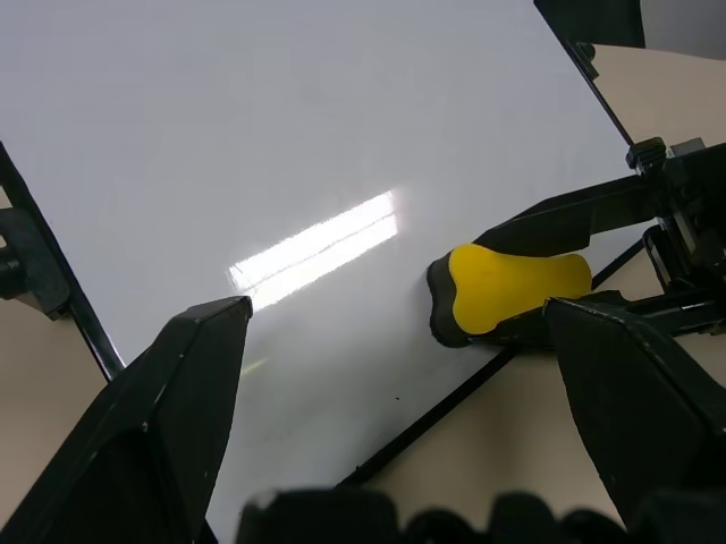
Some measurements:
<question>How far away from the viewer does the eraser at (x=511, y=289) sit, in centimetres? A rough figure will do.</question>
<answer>16 centimetres</answer>
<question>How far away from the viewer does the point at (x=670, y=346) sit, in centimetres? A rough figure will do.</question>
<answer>7 centimetres</answer>
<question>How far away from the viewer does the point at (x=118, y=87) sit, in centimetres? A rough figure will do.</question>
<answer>15 centimetres</answer>
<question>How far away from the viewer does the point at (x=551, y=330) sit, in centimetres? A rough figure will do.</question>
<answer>11 centimetres</answer>
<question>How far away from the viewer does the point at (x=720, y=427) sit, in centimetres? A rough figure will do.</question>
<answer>6 centimetres</answer>
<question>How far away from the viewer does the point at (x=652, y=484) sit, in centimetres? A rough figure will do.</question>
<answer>7 centimetres</answer>
